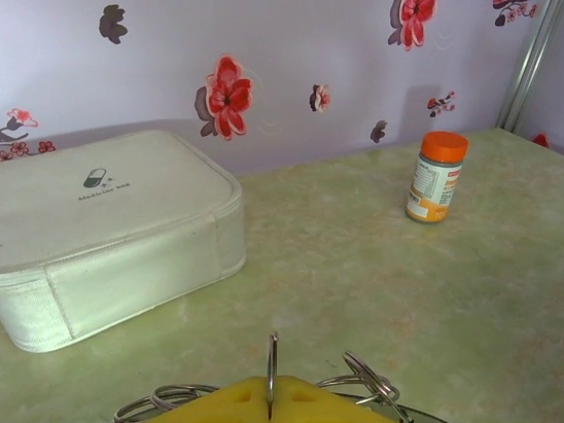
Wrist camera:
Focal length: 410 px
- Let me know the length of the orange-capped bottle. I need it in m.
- 0.114 metres
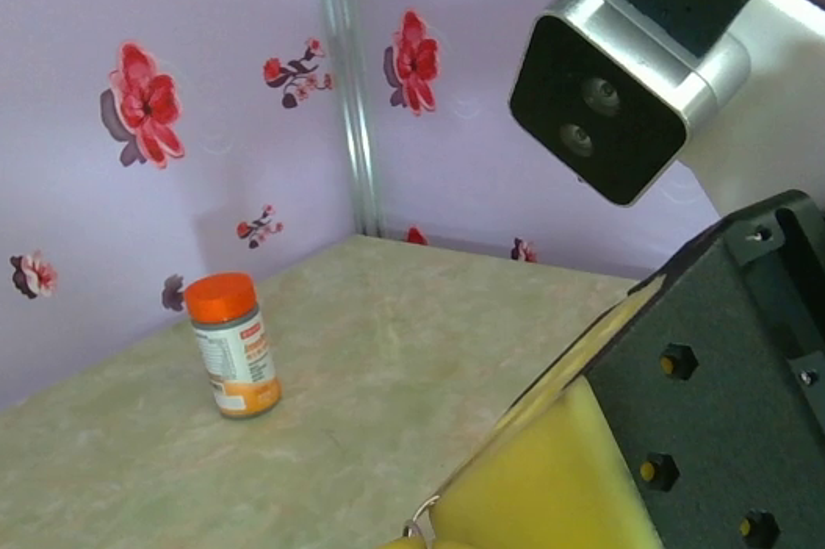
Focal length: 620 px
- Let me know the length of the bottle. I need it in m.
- 0.115 metres
